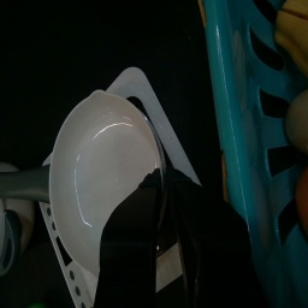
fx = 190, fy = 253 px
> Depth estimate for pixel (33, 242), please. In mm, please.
270mm
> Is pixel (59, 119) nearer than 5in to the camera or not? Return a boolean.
False
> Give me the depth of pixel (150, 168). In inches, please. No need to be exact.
7in
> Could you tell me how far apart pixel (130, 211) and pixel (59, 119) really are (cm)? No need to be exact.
21cm
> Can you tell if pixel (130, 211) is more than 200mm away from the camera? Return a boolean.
False
